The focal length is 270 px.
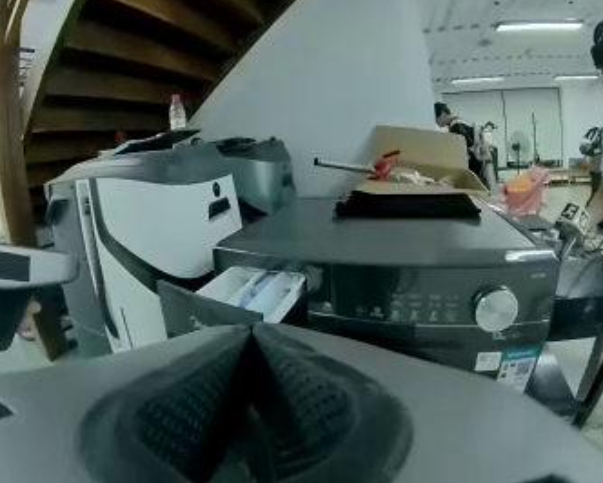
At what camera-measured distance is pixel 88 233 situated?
72.0 cm

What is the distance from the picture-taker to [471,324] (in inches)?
15.31

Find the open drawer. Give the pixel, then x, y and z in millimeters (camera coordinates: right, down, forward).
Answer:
(255,291), at (-79, 88, 478)

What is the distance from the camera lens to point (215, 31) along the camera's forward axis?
4.370 feet

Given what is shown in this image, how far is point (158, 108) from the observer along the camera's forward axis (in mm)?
1749

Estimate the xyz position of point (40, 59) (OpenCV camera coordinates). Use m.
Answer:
(-1.143, -0.768, 0.705)

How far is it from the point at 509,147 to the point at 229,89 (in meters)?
6.013

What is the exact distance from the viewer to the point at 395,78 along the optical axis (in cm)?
158.9

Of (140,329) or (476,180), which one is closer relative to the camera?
(140,329)

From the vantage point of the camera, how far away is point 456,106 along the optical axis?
4948mm

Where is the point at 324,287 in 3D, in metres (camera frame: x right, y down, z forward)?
(0.037, 0.075, 0.452)

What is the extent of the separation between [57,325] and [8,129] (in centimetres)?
111.9

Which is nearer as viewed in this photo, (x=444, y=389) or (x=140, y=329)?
(x=444, y=389)

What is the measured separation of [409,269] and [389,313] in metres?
0.075

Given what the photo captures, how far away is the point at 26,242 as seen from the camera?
1.013m

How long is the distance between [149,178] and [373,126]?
1485mm

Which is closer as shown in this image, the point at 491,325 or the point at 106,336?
the point at 491,325

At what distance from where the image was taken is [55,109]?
103.4 cm
